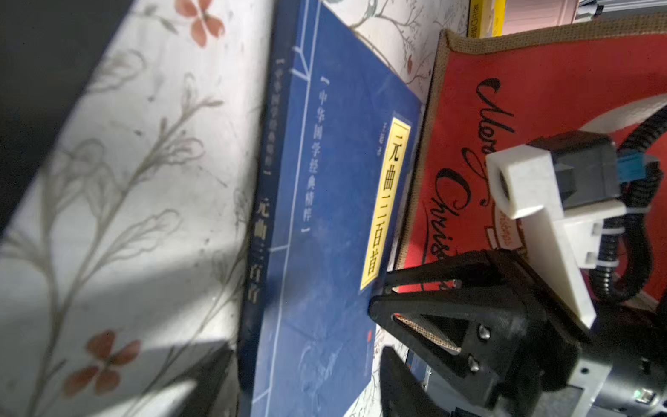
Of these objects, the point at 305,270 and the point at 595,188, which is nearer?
the point at 305,270

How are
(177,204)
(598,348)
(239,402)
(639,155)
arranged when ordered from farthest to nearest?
1. (639,155)
2. (598,348)
3. (239,402)
4. (177,204)

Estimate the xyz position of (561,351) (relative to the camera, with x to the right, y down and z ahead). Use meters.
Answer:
(0.102, 0.060, 0.143)

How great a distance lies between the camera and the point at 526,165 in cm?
14.5

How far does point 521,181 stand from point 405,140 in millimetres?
60

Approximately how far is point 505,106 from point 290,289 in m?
0.220

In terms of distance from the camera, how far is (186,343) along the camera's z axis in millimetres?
77

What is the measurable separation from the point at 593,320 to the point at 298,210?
6.72 inches

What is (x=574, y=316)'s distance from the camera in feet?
0.503

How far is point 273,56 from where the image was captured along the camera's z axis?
0.263 ft

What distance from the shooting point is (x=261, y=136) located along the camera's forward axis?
0.086 meters

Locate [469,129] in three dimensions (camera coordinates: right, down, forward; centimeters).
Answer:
(10.8, -6.0, 24.1)

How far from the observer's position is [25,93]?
0.039 m

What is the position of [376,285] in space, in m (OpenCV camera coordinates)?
(0.026, 0.045, 0.186)

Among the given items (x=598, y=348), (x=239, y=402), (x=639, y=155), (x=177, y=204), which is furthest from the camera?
(x=639, y=155)

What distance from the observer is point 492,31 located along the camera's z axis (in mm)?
395

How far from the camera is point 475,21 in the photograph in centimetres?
33.7

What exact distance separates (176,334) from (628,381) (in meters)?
0.204

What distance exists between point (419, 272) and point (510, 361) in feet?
0.204

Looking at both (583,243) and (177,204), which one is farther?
(583,243)

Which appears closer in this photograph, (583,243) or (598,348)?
(598,348)

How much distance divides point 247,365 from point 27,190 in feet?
0.236

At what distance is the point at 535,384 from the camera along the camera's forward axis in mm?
153
